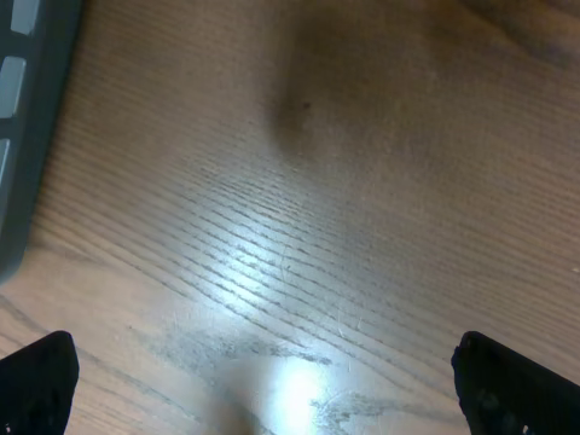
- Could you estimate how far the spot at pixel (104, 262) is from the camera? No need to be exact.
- 226 millimetres
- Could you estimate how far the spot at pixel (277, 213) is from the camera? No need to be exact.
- 210 millimetres
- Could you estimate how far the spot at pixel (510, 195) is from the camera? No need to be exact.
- 198 millimetres
